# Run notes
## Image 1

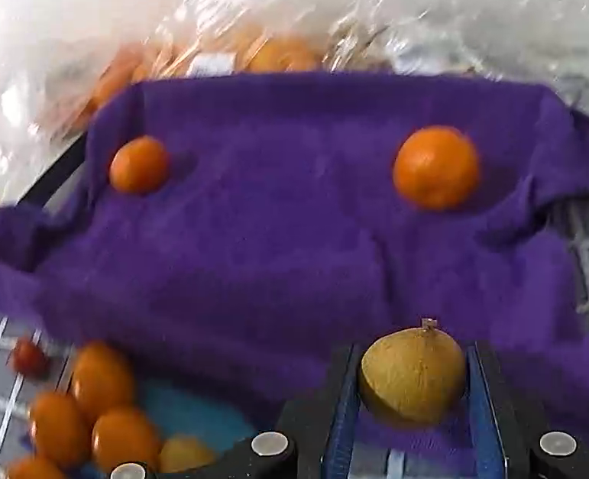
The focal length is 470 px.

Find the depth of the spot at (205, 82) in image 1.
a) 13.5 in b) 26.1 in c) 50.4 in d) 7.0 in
a
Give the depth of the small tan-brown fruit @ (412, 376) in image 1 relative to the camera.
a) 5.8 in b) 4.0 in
b
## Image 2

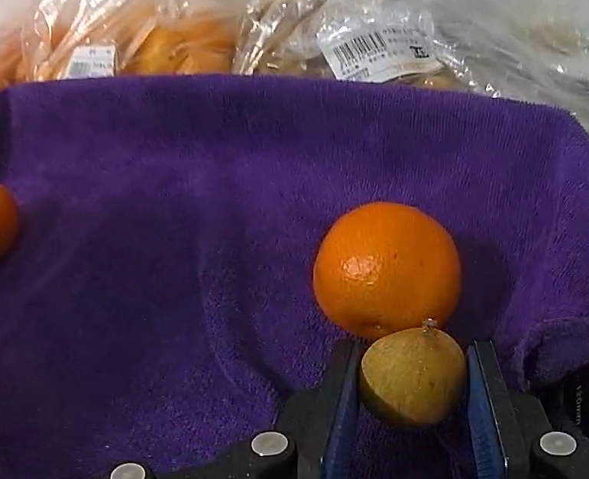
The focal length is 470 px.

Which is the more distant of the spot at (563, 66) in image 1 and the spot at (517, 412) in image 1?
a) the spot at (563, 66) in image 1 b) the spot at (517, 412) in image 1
a
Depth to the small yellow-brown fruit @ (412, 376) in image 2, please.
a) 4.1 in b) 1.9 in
a
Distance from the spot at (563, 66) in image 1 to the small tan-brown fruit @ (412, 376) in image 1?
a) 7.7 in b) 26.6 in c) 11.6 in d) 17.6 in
c
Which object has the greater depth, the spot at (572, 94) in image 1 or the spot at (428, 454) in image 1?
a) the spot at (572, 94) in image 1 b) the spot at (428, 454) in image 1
a
